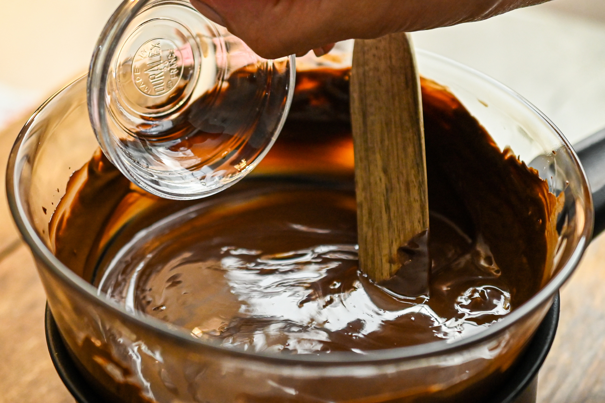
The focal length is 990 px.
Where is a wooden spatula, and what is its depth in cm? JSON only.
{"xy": [390, 163], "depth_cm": 33.5}
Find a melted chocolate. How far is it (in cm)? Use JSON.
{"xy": [311, 237], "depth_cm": 37.9}
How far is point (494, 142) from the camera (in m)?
0.352
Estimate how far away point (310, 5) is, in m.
0.270
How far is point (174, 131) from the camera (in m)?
0.340
